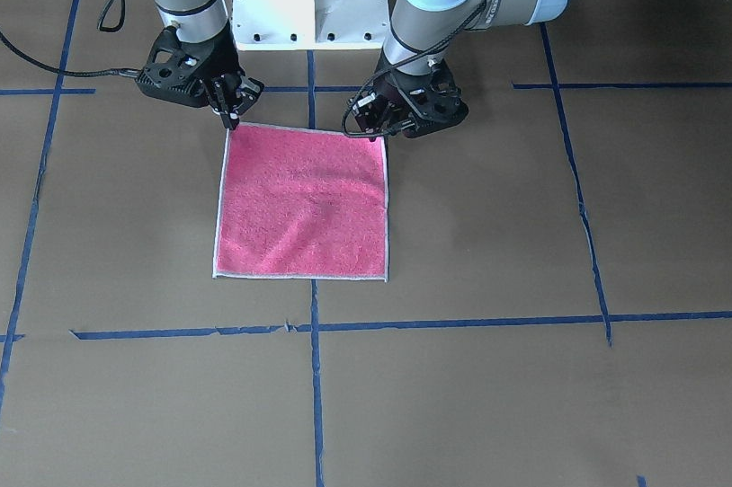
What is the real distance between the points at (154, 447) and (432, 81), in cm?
56.4
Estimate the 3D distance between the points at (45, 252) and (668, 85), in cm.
100.4
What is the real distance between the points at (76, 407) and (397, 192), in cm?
52.3
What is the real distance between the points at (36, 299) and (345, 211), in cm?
43.8
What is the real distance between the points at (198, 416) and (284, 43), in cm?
60.6
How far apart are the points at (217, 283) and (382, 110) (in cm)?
32.8
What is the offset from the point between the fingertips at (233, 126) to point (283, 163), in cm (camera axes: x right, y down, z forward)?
7.1, 5.2, 2.2
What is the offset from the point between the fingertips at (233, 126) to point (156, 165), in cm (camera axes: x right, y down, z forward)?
-12.0, 5.5, 2.2
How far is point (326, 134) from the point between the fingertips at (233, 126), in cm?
14.2
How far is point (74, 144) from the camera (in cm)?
93.2
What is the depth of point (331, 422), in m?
0.78
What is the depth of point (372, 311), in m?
0.85
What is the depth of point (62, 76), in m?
1.00
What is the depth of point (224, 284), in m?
0.85
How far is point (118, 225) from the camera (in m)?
0.88
